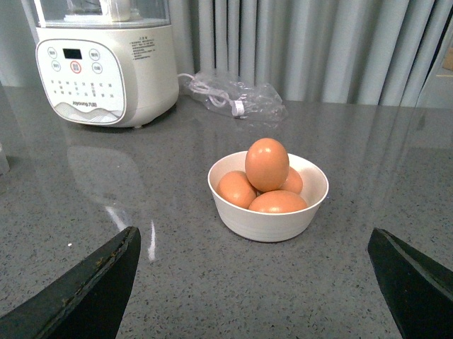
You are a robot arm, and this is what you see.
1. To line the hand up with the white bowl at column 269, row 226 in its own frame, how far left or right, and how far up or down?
0.028 m to the right and 0.090 m down.
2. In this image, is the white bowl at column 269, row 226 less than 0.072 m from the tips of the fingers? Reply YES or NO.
NO.
